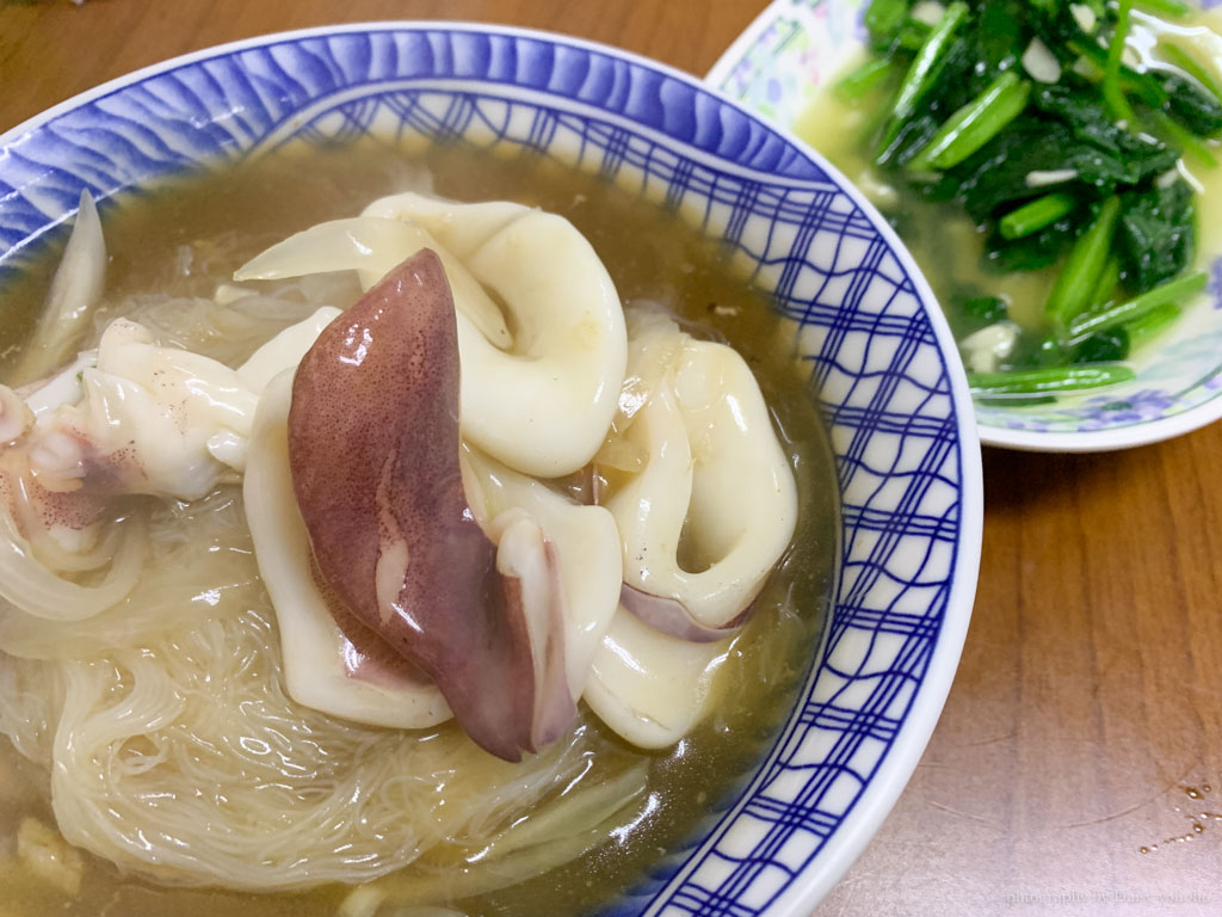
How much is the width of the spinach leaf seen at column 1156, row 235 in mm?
Maybe 19 millimeters.
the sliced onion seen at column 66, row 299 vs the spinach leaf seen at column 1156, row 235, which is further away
That's the spinach leaf.
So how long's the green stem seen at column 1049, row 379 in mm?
I'd say 37 millimeters.
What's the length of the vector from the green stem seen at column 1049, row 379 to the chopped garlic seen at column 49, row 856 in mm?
The distance is about 214 millimeters.
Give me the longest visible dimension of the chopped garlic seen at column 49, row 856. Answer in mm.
I make the chopped garlic seen at column 49, row 856 about 14 millimeters.
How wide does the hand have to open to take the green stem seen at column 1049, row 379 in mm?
5 millimeters
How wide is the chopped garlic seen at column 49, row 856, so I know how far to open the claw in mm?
I'd say 7 millimeters.
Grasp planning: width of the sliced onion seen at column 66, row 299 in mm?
Probably around 8 millimeters.
